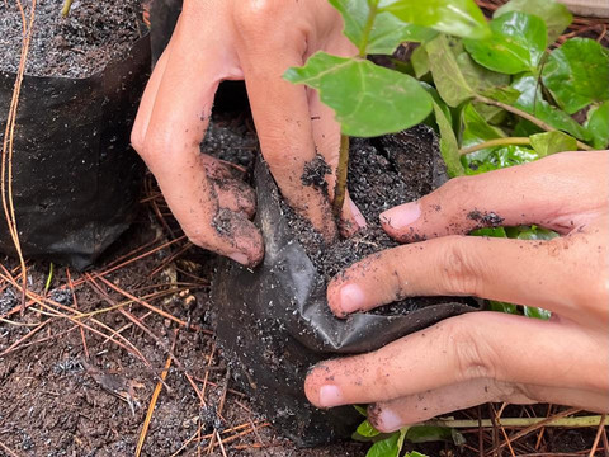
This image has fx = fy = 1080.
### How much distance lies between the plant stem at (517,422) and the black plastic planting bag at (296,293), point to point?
4.0 inches

